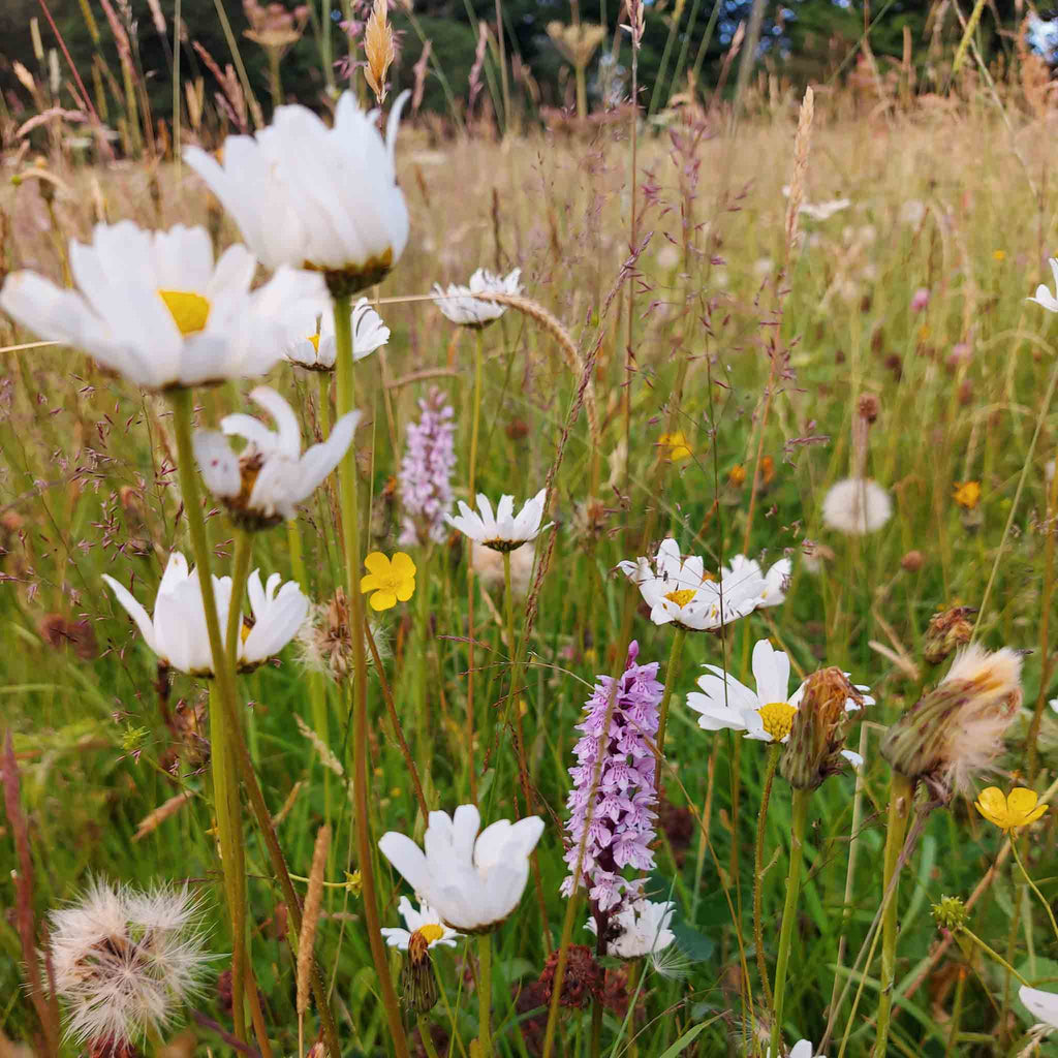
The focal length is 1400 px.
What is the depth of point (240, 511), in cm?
27.0
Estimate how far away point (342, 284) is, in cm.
27.9
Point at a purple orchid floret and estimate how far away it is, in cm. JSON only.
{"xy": [615, 785], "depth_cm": 36.8}
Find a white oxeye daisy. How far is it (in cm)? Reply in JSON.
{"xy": [315, 191], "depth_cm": 26.6}
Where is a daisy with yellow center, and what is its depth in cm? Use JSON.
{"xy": [758, 703], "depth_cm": 39.0}
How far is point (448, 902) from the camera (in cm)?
29.3
